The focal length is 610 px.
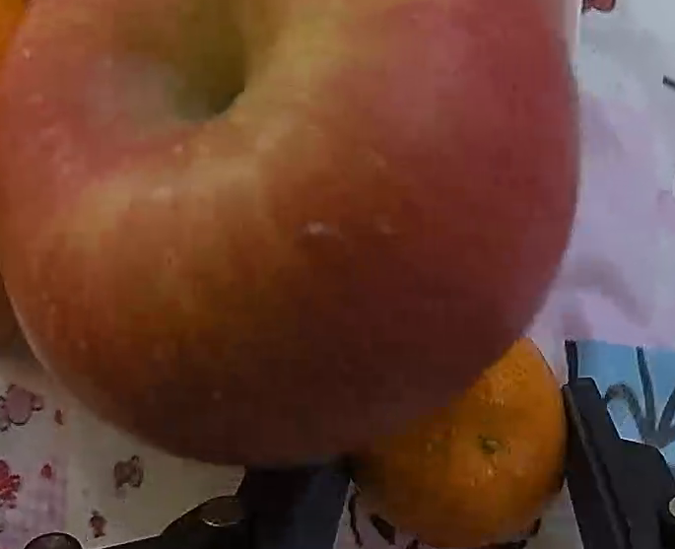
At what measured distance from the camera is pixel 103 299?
2.15 inches

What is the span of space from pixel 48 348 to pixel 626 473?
0.269 feet

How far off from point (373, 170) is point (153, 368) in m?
0.027

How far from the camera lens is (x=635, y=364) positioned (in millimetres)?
123

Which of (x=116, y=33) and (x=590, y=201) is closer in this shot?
(x=116, y=33)

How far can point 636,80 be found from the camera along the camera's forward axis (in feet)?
0.446

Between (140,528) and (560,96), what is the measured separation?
13.8 centimetres

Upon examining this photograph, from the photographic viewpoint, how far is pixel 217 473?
0.454 ft

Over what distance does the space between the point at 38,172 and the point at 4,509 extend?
0.431 feet

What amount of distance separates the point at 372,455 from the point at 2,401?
0.371 feet

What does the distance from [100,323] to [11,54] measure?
0.039 meters

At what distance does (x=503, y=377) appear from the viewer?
0.333 feet

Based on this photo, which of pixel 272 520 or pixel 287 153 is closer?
pixel 287 153

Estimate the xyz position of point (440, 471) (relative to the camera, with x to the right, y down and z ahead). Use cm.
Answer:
(1.6, 3.3, 9.8)

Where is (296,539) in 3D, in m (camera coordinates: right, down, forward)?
(-0.007, 0.037, 0.081)

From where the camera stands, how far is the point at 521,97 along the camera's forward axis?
5.3cm

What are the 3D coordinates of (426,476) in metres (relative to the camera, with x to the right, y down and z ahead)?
(0.014, 0.034, 0.099)

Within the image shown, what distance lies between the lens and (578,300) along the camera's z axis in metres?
0.129

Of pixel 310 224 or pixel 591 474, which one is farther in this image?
pixel 591 474

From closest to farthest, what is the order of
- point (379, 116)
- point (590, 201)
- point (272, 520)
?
point (379, 116)
point (272, 520)
point (590, 201)

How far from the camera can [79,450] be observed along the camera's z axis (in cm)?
14.7

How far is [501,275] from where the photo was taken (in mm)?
56

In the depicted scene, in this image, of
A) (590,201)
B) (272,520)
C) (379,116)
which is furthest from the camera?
(590,201)
